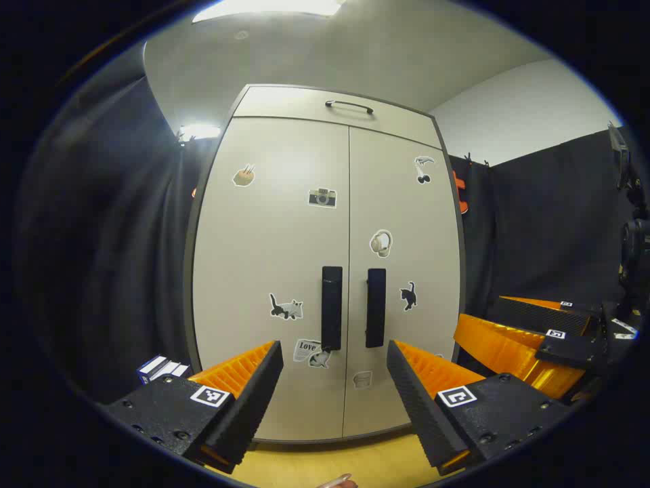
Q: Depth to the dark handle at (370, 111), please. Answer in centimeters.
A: 41.6 centimeters.
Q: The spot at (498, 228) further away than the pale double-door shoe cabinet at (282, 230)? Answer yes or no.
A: Yes.
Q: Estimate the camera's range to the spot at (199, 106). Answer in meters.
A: 1.478 meters.
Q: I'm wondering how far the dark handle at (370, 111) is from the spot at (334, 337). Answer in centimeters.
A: 53.4 centimeters.
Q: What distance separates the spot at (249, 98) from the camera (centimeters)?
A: 36.9 centimeters.
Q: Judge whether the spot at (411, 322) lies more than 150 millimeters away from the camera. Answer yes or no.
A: Yes.
